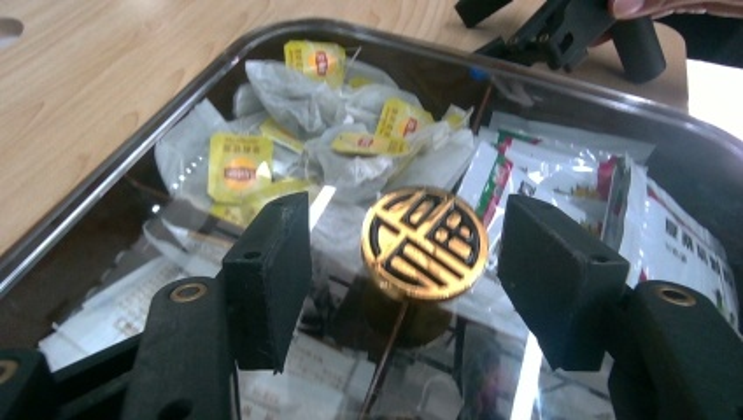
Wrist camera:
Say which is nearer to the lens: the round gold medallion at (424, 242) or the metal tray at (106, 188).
The round gold medallion is nearer the lens.
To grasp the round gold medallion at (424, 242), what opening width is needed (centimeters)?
Around 3.2 centimeters, I'd say.
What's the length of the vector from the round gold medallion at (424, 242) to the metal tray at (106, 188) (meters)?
About 0.127 meters.
